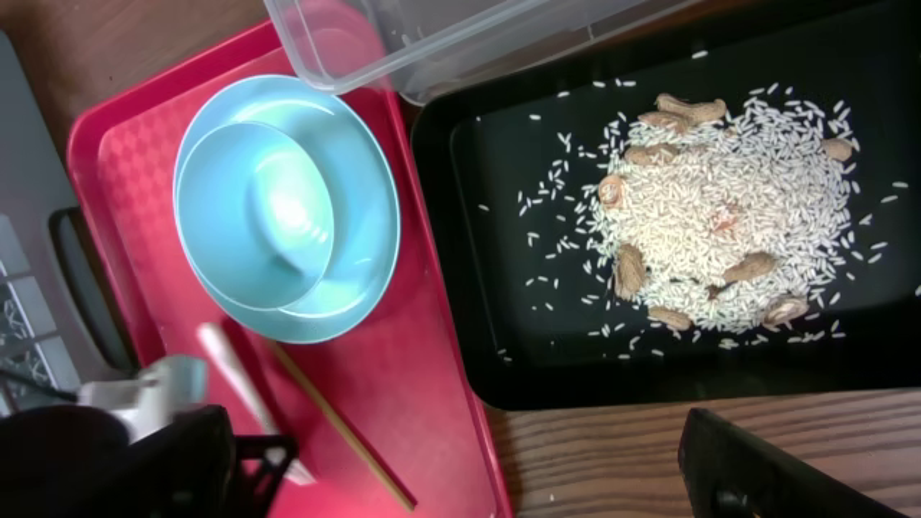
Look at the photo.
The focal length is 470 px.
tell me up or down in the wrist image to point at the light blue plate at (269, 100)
up
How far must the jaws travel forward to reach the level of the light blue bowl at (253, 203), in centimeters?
26
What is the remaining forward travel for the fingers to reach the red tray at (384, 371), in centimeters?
21
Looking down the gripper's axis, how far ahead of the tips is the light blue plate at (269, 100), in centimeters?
26
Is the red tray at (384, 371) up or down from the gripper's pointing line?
down
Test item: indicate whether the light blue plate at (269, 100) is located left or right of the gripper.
left
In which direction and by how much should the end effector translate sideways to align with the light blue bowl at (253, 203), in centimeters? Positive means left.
+15
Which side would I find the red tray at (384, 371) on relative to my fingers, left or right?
left
